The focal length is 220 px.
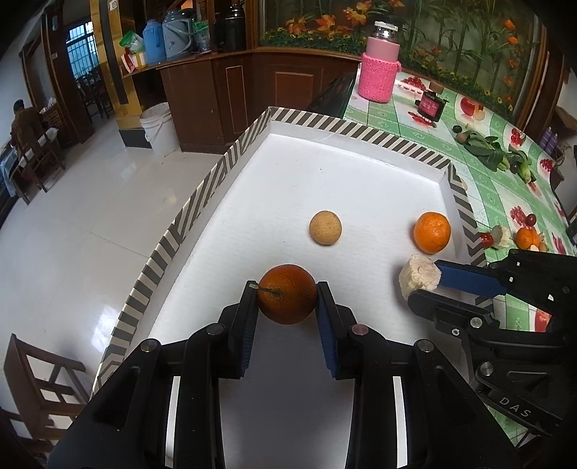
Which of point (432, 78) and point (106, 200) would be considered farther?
point (106, 200)

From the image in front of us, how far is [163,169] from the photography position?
1414mm

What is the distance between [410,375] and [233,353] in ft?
0.216

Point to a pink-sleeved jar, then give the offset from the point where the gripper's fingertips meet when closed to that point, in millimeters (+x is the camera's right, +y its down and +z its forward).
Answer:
[380,72], offset (188, -360, 195)

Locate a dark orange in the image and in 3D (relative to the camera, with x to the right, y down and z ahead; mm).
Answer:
[287,298], at (1, 29, 101)

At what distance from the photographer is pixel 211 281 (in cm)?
14.1

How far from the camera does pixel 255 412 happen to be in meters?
0.097

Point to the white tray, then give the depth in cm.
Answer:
(360, 173), 21.6 cm

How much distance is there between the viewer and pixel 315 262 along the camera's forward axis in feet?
0.512

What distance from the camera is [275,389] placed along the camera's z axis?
10.6cm

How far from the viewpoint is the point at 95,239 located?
105.8cm

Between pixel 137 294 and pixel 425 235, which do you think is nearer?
pixel 137 294

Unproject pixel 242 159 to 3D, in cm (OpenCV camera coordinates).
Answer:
(-4.0, -7.1, 19.6)

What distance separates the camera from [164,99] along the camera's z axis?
4.711 ft

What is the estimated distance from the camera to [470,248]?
0.474ft

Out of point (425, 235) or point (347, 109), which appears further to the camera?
point (347, 109)

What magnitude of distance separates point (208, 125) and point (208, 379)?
154.3cm

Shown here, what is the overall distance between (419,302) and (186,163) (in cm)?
165.2

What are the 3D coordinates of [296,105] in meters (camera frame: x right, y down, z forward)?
(0.066, -0.808, 1.215)

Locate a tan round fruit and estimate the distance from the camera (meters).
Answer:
(325, 228), 0.150 meters

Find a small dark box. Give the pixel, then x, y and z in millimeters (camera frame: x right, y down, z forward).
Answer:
(431, 106), at (315, -280, 345)

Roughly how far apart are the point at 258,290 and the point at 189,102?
1.514m

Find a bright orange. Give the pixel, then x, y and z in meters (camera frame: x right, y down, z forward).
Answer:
(431, 232), at (0.113, -0.003, 0.146)
